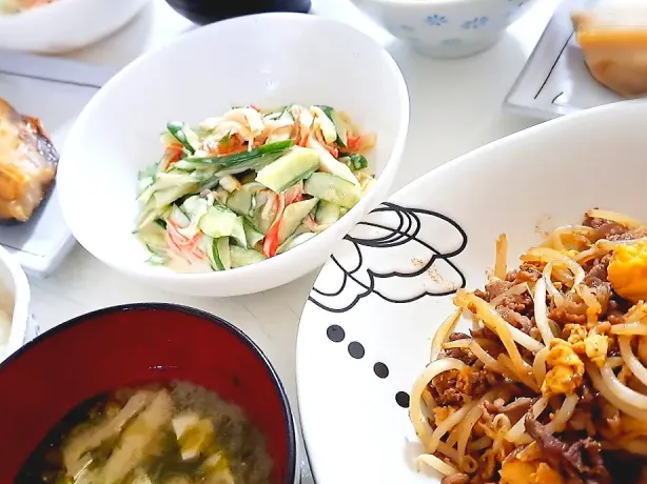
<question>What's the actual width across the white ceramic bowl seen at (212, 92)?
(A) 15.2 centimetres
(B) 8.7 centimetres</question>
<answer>A</answer>
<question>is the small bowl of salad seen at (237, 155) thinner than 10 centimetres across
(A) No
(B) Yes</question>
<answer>A</answer>
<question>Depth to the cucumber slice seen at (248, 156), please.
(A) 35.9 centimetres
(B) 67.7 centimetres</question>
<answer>A</answer>
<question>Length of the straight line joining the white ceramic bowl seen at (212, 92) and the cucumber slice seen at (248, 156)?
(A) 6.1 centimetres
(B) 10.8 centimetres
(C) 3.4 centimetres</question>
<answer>A</answer>
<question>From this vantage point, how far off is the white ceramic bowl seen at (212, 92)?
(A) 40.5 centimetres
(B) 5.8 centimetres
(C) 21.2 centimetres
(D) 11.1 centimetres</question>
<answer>A</answer>
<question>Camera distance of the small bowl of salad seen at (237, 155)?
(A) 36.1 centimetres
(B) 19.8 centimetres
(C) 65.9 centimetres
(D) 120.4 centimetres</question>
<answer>A</answer>
